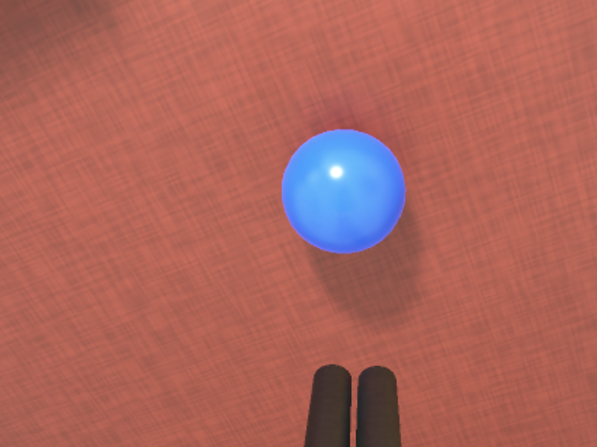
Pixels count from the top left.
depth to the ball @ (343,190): 16.7 cm
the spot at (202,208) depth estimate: 22.0 cm
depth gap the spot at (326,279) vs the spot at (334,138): 5.1 cm
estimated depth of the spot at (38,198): 22.6 cm
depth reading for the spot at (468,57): 18.7 cm
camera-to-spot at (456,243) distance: 21.4 cm
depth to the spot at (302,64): 19.4 cm
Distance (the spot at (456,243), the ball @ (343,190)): 7.1 cm
